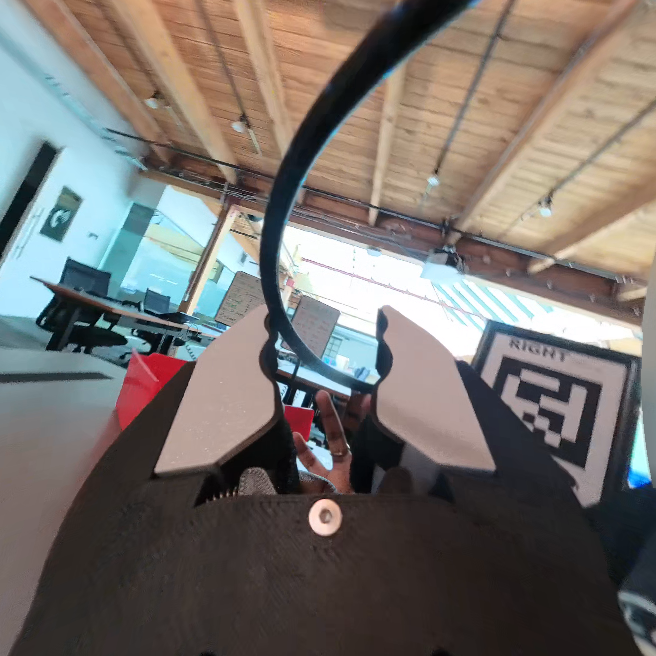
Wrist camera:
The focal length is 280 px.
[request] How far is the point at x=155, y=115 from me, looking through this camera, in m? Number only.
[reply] 4.164
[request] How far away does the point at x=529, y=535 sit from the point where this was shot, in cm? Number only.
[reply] 5.0
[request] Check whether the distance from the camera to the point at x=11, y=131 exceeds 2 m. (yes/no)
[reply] yes
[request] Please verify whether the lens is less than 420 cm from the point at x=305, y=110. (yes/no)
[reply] yes
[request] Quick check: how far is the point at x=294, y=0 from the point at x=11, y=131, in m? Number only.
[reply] 3.760
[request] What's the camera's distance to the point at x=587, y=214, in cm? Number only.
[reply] 309.6
